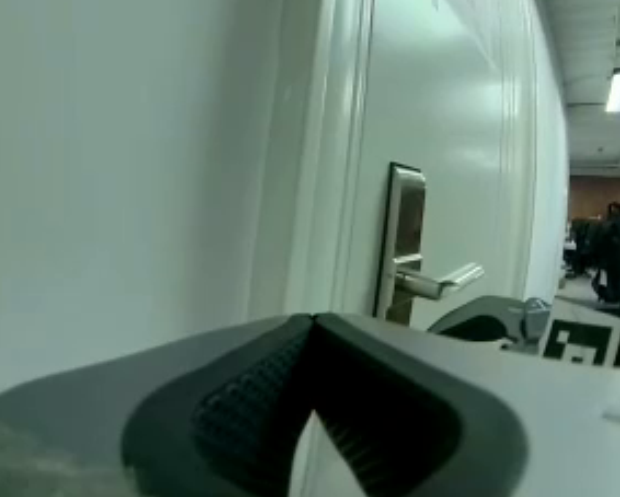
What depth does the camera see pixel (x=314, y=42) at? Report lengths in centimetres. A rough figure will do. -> 19 centimetres
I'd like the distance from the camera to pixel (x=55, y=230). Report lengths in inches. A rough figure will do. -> 5 inches
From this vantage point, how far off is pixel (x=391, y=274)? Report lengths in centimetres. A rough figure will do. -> 36 centimetres
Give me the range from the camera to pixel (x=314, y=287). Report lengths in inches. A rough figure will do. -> 10 inches
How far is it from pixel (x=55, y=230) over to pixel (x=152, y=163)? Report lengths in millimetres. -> 58 millimetres
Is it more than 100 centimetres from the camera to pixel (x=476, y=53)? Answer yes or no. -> no
